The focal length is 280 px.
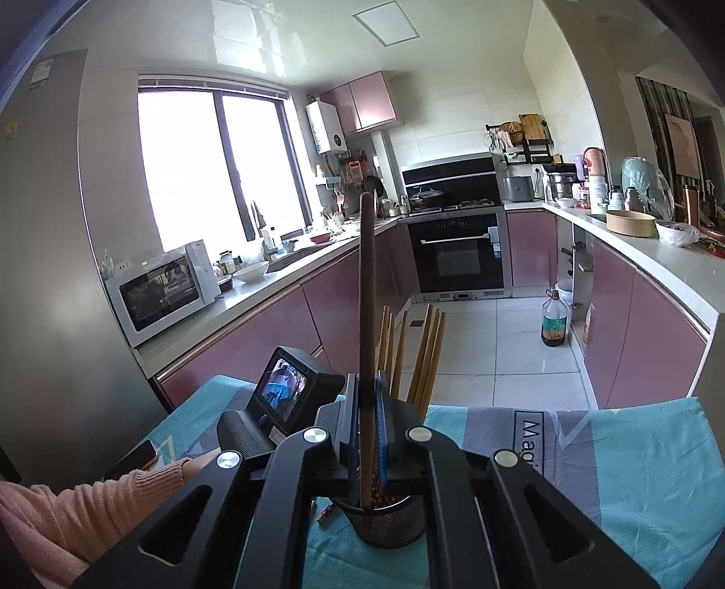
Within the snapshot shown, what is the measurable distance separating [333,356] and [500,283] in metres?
1.605

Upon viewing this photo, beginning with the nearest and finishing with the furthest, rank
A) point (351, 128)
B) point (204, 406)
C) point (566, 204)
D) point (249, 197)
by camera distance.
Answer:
point (204, 406) < point (566, 204) < point (249, 197) < point (351, 128)

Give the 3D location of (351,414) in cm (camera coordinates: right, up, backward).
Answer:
(-0.4, -3.4, -9.1)

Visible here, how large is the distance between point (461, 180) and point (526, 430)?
250.2 centimetres

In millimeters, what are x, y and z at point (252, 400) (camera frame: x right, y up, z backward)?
(-109, -85, -246)

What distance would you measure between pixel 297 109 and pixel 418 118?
1.189 m

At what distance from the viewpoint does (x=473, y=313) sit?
2133 millimetres

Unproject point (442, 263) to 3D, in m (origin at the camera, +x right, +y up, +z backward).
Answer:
(0.679, 0.429, -2.323)

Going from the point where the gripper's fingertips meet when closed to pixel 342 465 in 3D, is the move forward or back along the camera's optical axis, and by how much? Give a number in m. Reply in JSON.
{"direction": "back", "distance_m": 0.059}

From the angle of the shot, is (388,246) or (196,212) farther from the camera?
(388,246)

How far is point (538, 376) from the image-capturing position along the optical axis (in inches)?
50.30

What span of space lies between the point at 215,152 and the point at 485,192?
2.239 meters

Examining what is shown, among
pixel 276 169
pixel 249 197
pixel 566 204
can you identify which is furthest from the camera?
pixel 276 169

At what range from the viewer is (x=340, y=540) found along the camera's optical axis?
0.704ft

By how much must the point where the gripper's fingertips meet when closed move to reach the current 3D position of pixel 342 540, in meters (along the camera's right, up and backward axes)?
(-0.023, -0.196, -0.084)

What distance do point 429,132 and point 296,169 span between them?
53.49 inches

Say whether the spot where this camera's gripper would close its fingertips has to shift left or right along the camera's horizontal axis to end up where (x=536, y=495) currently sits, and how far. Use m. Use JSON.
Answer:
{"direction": "right", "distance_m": 0.042}

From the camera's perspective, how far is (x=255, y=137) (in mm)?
1774

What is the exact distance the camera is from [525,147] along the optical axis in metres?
1.944

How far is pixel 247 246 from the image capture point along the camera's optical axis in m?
1.530

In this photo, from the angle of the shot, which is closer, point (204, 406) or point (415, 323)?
point (204, 406)

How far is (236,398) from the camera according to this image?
0.488 m

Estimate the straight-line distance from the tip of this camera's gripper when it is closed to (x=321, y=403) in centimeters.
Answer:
10.0

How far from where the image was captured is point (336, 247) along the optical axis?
1509mm

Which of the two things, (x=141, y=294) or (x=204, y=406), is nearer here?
(x=204, y=406)

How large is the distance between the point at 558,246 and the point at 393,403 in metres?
2.104

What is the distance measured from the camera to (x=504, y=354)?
154.5 cm
